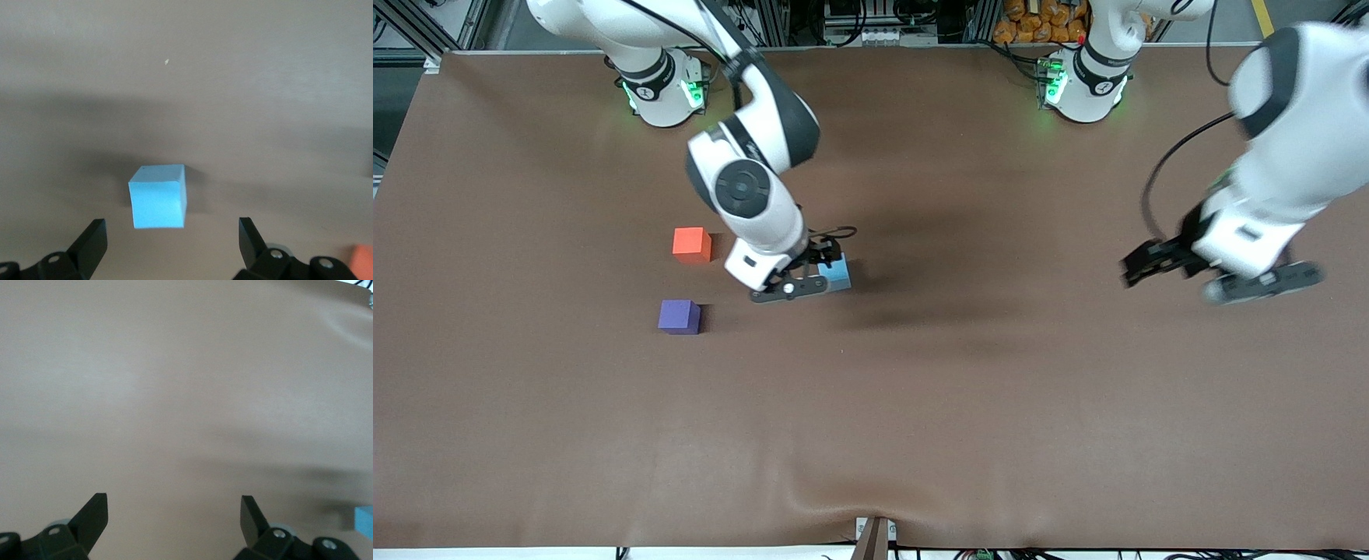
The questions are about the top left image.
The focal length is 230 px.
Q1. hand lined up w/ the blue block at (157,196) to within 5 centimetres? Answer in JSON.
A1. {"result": true}

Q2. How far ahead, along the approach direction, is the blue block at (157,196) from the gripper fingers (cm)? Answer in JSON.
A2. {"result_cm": 7.9}

